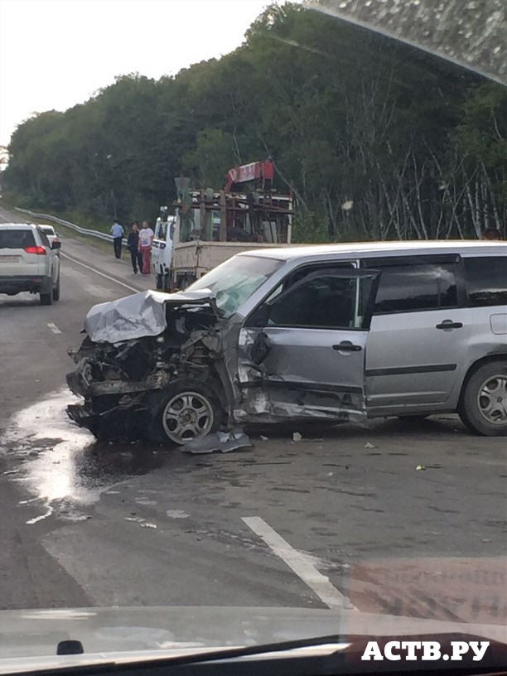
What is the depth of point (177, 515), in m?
6.98
